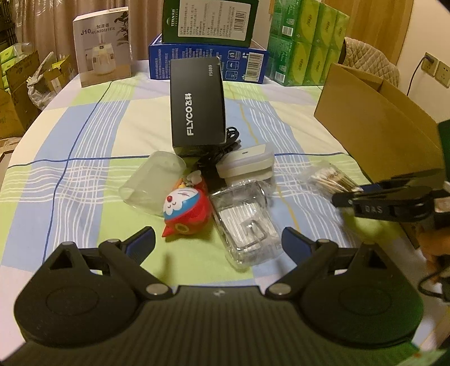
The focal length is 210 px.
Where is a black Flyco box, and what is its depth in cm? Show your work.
Location: (197, 105)
Endpoints: (170, 108), (224, 105)
Size in pixels = √((224 − 170)² + (108 − 105)²) = 54 px
Real size ≈ 4.4 cm
Distance = focal length × real size ÷ size in pixels = 210 × 4.4 ÷ 54 = 17.1 cm
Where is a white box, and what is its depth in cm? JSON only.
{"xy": [100, 33], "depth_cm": 33.2}
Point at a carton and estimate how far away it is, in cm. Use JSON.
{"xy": [324, 33], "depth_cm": 42.2}
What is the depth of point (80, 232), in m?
0.183
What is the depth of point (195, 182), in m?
0.208
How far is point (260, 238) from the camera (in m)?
0.180
